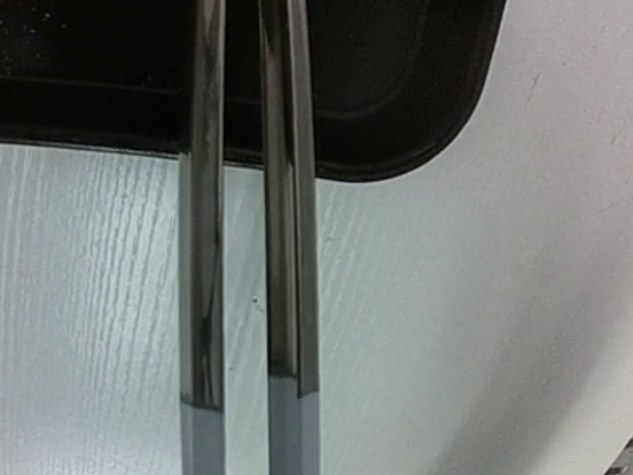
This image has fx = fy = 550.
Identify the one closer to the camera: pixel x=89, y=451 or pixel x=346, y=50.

pixel x=346, y=50

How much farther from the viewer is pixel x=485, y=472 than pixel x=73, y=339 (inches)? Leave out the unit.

3.7

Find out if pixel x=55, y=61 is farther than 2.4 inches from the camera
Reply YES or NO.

YES

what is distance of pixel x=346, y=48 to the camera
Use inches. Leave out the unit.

6.7

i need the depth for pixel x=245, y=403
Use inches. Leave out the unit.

8.8

